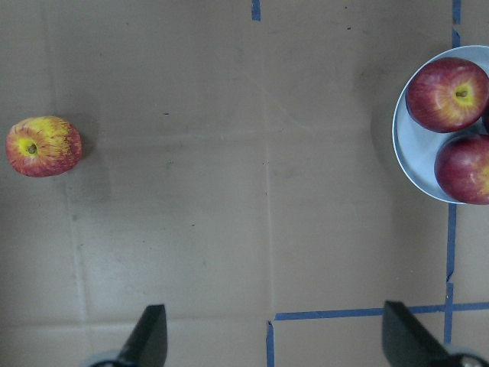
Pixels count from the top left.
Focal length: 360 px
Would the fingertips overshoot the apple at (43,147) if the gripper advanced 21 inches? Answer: Yes.
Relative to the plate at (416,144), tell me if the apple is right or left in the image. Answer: Left.
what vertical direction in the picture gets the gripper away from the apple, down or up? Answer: Down.
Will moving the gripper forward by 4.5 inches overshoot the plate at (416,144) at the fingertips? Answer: No.
